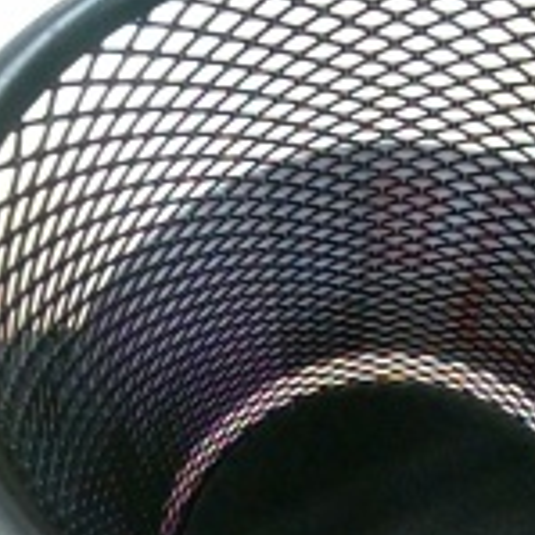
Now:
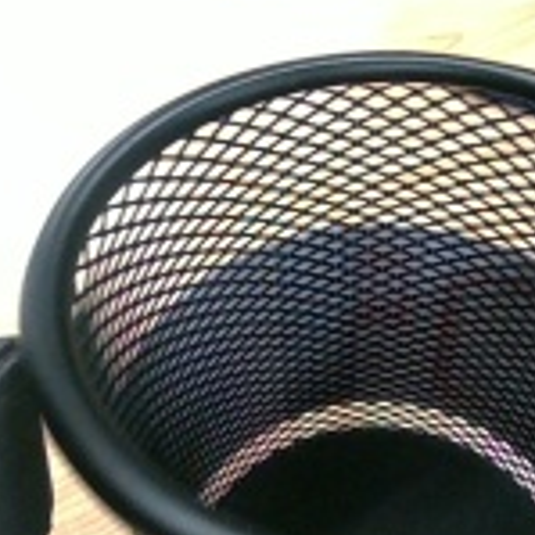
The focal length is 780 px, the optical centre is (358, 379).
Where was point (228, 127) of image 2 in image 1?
moved
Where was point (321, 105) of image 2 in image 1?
moved
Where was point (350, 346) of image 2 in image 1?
moved
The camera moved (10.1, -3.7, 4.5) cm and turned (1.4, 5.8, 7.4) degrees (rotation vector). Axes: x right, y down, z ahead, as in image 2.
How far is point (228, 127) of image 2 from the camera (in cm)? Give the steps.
In image 1: it moved, so can't triangulate
Estimated depth ≈ 10.2 cm
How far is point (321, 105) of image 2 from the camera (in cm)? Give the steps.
In image 1: it moved, so can't triangulate
Estimated depth ≈ 12.0 cm
